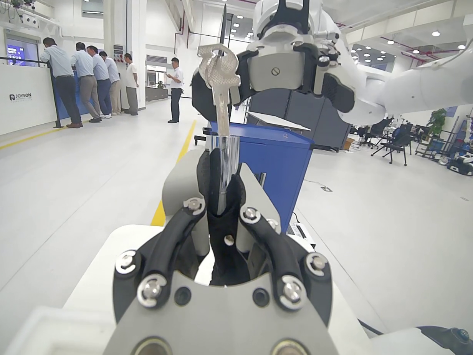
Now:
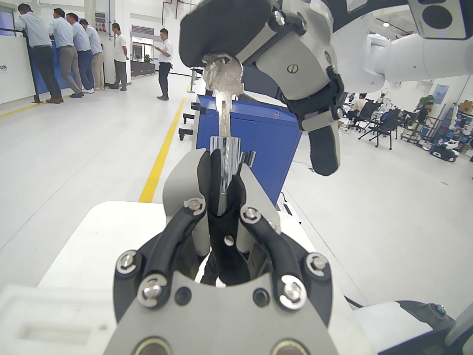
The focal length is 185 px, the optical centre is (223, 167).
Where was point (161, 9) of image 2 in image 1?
[173, 39]
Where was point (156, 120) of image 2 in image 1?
[169, 142]
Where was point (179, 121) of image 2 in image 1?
[191, 143]
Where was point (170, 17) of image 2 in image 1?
[182, 47]
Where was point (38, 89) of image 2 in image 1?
[59, 115]
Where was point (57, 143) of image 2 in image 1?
[75, 166]
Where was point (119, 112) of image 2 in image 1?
[134, 135]
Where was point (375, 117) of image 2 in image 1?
[387, 133]
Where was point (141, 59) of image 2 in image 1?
[155, 85]
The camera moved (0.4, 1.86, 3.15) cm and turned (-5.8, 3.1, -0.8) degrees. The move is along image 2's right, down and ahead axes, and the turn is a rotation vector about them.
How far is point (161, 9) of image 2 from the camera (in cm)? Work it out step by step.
Match in image 1: (173, 39)
Lens distortion: too large to triangulate
Depth ≈ 576.0 cm
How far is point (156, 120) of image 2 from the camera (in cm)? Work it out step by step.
Match in image 1: (169, 142)
Lens distortion: small
Corrected for the turn = (169, 142) rotated by (5.8, -3.1, 0.8) degrees = (157, 121)
Parallax in x = 157 − 156 = 1 px, too small to triangulate
Depth ≈ 317.2 cm
